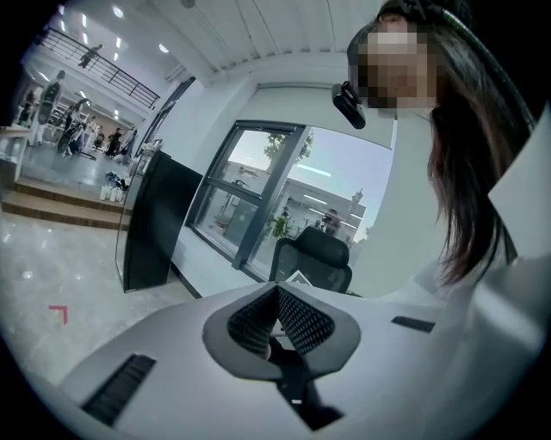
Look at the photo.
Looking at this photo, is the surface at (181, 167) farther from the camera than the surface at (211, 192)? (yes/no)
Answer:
no
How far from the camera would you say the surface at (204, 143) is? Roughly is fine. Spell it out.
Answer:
one thousand two hundred fifty-six millimetres
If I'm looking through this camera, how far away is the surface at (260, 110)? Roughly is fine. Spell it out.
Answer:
one thousand two hundred seventy-three millimetres
